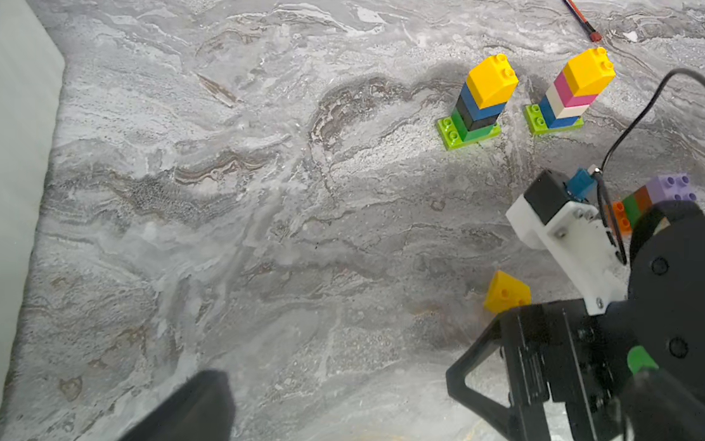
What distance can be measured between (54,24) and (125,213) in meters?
0.22

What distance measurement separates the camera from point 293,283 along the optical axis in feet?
1.25

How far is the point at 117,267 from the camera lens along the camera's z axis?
38.4 centimetres

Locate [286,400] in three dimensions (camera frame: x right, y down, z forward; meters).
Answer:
(-0.044, 0.122, 0.354)

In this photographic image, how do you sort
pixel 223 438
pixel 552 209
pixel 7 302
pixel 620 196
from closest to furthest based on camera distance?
pixel 223 438
pixel 552 209
pixel 7 302
pixel 620 196

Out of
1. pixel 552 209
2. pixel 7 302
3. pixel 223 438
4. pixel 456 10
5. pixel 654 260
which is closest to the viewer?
pixel 223 438

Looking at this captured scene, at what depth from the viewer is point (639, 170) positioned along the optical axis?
0.42m

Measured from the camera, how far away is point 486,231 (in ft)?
1.30

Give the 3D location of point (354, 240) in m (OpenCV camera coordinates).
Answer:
(0.005, 0.014, 0.394)

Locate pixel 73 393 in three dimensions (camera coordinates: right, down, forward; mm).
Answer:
(-186, 107, 356)

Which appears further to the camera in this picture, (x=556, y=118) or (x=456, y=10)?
(x=456, y=10)

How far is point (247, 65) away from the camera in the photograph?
1.489ft

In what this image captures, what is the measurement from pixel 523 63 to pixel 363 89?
0.20 m

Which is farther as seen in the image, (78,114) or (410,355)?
(78,114)

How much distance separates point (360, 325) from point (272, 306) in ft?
0.24

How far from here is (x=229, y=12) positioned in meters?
0.48

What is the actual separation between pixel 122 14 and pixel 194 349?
33.3cm

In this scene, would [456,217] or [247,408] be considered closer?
[247,408]

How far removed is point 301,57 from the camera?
460 mm

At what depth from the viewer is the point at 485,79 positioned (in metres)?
0.35

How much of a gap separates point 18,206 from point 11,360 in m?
0.10

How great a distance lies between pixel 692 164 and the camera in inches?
16.77

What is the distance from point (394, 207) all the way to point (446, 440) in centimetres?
18.3
